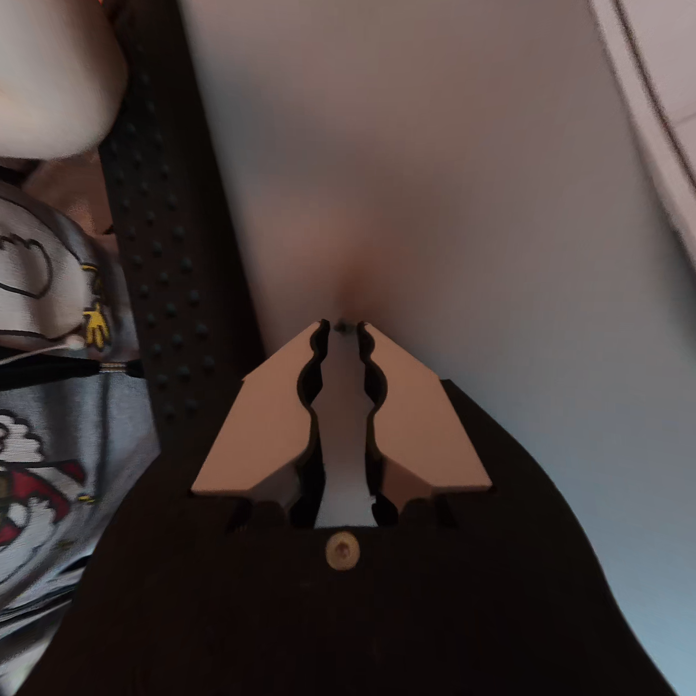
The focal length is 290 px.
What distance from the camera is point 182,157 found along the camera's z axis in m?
0.184

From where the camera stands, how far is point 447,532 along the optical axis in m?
0.053

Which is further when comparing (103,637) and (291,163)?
(291,163)

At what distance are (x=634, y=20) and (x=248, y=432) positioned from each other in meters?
0.193

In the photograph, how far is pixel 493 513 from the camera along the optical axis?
0.194 feet

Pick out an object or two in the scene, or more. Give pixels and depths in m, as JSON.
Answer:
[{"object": "black studded plate", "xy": [161, 245], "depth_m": 0.193}, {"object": "grey table", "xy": [433, 188], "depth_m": 0.139}]

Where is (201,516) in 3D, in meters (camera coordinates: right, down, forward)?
(-0.030, 0.034, 0.059)

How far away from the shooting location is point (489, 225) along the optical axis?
130mm

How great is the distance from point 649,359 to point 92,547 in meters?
0.423

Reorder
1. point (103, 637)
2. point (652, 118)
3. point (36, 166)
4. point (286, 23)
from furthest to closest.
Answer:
point (36, 166), point (286, 23), point (652, 118), point (103, 637)

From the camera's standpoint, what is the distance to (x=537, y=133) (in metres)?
0.120

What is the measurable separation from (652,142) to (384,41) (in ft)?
0.416

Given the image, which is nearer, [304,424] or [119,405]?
[304,424]

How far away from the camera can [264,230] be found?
0.600ft

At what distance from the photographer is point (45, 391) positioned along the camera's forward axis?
0.680ft

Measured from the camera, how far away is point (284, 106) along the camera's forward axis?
17.2 centimetres

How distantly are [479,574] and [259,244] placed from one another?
7.43 inches

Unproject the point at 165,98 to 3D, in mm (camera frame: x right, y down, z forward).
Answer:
(-117, -160, 187)
